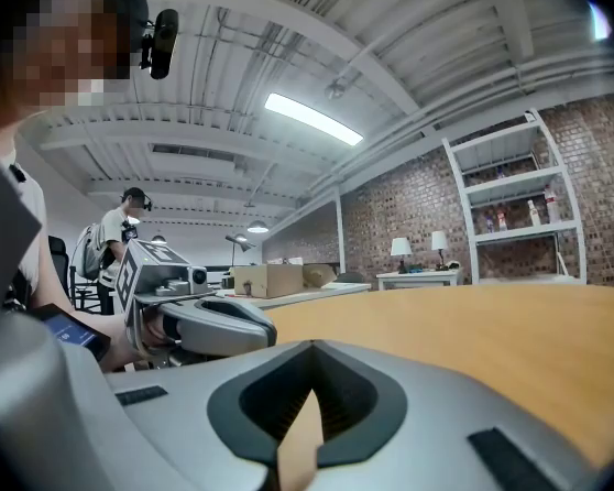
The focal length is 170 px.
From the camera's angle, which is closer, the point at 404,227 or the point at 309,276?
the point at 309,276

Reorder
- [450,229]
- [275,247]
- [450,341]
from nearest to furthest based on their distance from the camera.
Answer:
[450,341] → [450,229] → [275,247]

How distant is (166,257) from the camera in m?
0.160

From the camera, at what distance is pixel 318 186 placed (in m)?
3.381

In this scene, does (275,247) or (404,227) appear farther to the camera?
(275,247)

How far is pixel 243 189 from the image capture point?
12.588ft

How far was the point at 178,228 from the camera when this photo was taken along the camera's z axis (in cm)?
426.3

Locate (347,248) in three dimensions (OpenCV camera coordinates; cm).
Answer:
(74.4, 4.9, 301.9)

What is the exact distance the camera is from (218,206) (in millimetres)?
4445

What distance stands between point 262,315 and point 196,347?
6.1cm

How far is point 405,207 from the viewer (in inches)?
80.82

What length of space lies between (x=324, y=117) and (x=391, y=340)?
1.840 meters

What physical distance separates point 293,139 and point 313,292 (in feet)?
8.170

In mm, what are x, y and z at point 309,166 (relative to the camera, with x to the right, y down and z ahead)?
(40, -1368, 2743)

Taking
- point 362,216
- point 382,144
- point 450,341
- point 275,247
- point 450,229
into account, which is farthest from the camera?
point 275,247

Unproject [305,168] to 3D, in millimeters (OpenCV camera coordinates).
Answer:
(-35, -1318, 2729)

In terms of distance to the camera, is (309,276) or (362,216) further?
(362,216)

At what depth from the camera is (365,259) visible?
2.650 m

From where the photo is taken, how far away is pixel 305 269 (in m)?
0.786

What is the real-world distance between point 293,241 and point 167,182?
3439 millimetres

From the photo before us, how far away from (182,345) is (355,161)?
2847 mm

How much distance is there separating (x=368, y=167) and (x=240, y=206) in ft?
11.792

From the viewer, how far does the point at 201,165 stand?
7.485ft
